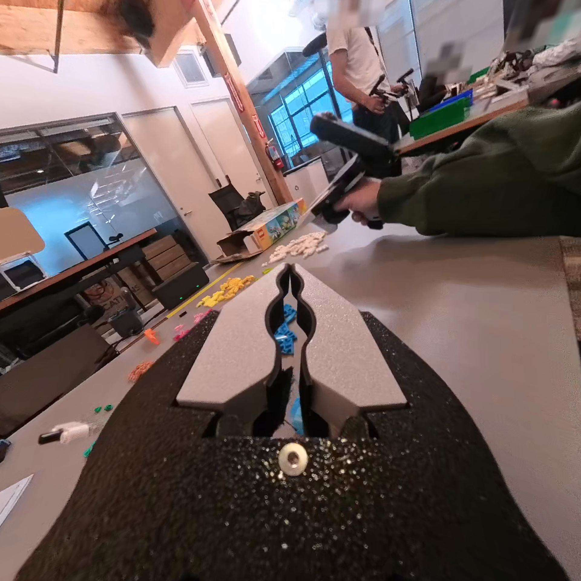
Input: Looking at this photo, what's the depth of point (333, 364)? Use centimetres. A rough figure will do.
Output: The depth is 7 cm.
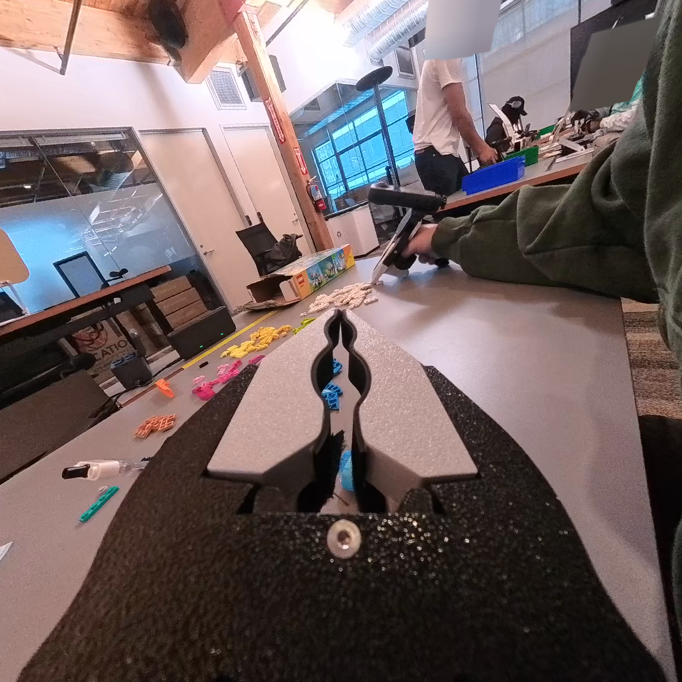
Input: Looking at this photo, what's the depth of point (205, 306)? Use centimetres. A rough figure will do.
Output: The depth is 413 cm.
